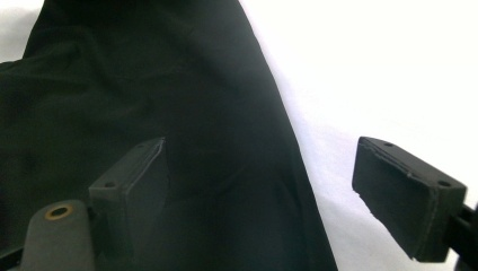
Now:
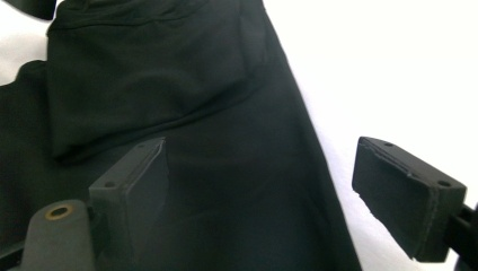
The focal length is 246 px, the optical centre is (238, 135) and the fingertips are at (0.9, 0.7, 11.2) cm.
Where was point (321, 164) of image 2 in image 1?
[295, 152]
